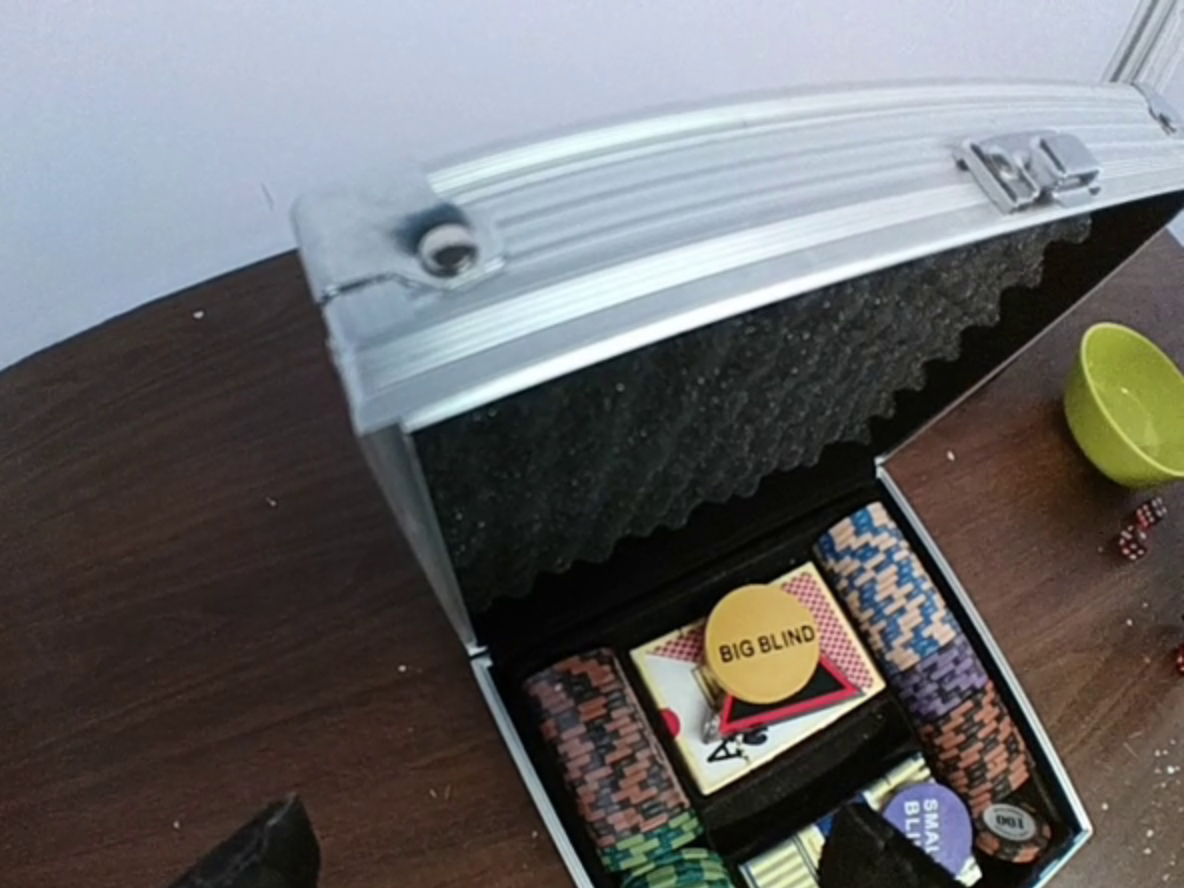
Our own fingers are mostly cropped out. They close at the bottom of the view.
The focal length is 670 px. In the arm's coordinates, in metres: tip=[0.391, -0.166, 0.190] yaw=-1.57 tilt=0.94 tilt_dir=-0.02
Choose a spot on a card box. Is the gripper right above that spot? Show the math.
Card box: pixel (695, 691)
Going straight down, the gripper lands at: (560, 848)
Gap right in the picture ≈ 0.053 m
Gap up in the picture ≈ 0.060 m
Picture right, in the arm's axes = (cos(yaw), sin(yaw)) = (cos(-1.57), sin(-1.57)) = (0.001, -1.000)
Picture up, in the arm's axes = (-sin(yaw), cos(yaw)) = (1.000, 0.001)
Move = gap right × picture right + gap up × picture up = 0.053 × (0.001, -1.000) + 0.060 × (1.000, 0.001) = (0.060, -0.053) m
Target = tip + move = (0.391, -0.166) + (0.060, -0.053) = (0.451, -0.219) m
Distance to move = √(0.060² + (-0.053)²) = 0.080 m
Lined up (within 0.02 m)? 0.080 ≥ 0.02, so no
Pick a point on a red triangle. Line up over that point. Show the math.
Red triangle: pixel (821, 699)
Going straight down, the gripper lands at: (560, 848)
Gap right in the picture ≈ 0.100 m
Gap up in the picture ≈ 0.052 m
Picture right, in the arm's axes = (cos(yaw), sin(yaw)) = (cos(-1.57), sin(-1.57)) = (0.001, -1.000)
Picture up, in the arm's axes = (-sin(yaw), cos(yaw)) = (1.000, 0.001)
Move = gap right × picture right + gap up × picture up = 0.100 × (0.001, -1.000) + 0.052 × (1.000, 0.001) = (0.052, -0.100) m
Target = tip + move = (0.391, -0.166) + (0.052, -0.100) = (0.443, -0.266) m
Distance to move = √(0.052² + (-0.100)²) = 0.113 m
Lined up before moving (within 0.02 m)? 0.113 ≥ 0.02, so no
